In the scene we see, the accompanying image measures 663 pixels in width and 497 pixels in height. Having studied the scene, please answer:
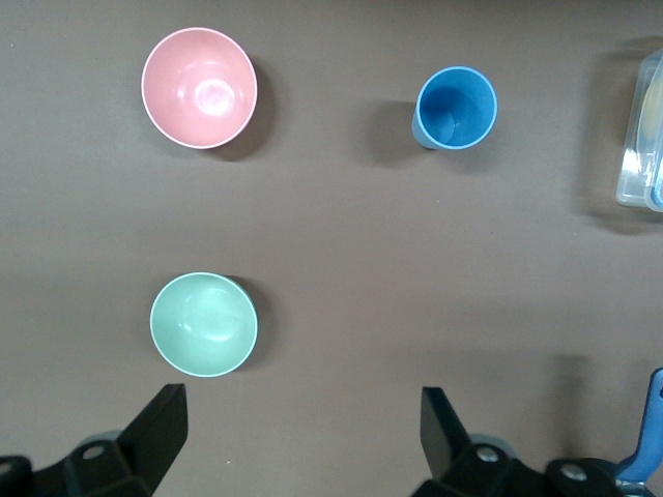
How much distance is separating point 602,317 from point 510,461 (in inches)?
21.48

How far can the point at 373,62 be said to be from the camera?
507 millimetres

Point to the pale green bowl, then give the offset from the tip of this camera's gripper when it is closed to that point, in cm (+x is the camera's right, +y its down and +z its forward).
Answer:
(204,324), offset (-16.6, 4.2, 38.2)

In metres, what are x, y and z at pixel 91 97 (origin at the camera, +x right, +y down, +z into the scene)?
(-0.316, -0.199, 0.518)

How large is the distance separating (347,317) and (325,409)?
13.8 cm

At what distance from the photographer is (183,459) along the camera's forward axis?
57.9 centimetres

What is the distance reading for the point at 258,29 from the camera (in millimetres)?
504

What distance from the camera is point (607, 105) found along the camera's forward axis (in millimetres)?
509

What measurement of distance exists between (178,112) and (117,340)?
324 mm

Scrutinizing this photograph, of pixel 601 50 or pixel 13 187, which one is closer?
pixel 601 50

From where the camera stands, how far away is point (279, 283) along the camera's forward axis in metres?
0.545

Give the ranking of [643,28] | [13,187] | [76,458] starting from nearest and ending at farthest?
[76,458], [643,28], [13,187]

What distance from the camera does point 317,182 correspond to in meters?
0.527

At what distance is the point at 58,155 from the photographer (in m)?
0.527

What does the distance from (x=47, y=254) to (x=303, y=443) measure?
0.443m

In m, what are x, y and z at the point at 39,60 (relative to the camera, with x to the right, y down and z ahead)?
(-0.380, -0.245, 0.513)

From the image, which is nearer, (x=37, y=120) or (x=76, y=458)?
(x=76, y=458)

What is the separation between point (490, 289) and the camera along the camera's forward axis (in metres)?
0.540
